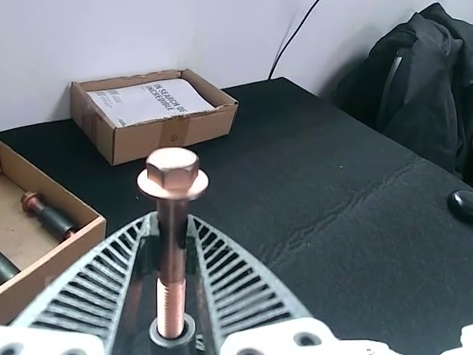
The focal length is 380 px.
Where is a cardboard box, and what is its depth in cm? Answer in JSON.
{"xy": [126, 144], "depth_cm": 52.6}
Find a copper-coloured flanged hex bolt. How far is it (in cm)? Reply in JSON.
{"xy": [60, 225], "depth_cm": 39.8}
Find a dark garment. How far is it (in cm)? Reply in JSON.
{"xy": [411, 91], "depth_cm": 103.3}
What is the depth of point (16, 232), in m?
0.398
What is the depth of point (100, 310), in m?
0.091
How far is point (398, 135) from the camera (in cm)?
107.9
